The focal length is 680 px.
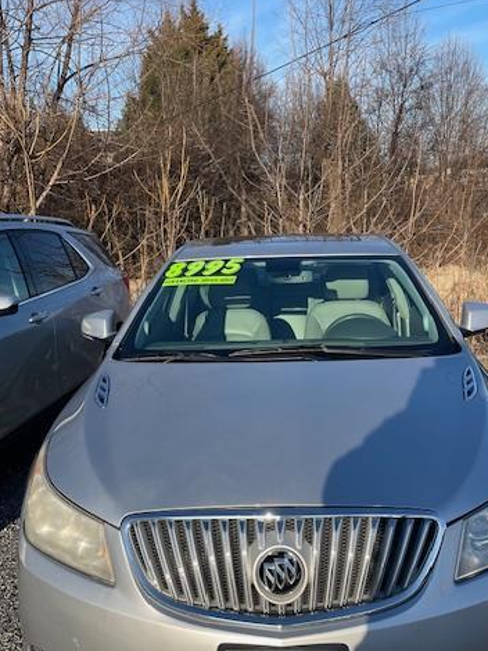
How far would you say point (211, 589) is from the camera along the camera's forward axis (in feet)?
6.11

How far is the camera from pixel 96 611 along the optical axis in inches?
75.6

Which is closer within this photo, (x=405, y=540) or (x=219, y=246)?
(x=405, y=540)

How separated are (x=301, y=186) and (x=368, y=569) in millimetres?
10096

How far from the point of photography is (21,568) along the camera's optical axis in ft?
7.08

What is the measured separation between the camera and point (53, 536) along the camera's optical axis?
83.2 inches

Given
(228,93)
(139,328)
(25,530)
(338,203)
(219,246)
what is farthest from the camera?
(228,93)

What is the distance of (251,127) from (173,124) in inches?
136

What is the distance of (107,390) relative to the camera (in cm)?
279

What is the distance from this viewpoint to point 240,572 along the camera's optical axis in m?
1.85

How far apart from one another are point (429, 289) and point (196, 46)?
627 inches

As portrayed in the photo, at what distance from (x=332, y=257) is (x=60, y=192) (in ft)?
36.1

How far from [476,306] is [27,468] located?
3.09m

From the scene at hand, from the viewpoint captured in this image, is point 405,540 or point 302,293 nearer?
point 405,540

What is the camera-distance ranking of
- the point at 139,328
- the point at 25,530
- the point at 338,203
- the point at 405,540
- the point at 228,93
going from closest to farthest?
the point at 405,540 < the point at 25,530 < the point at 139,328 < the point at 338,203 < the point at 228,93

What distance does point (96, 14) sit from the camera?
1048cm

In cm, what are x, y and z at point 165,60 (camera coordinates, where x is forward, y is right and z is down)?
(1382, -158, -535)

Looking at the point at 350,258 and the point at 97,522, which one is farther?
the point at 350,258

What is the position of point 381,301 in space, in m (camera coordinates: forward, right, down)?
(3.52, 0.71, -0.12)

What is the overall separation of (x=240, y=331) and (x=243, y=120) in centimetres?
1244

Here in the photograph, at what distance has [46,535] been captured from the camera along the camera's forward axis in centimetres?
214

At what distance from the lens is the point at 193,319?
342 cm

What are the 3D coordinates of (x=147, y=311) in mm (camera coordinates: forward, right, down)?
(3453, -483, -70)
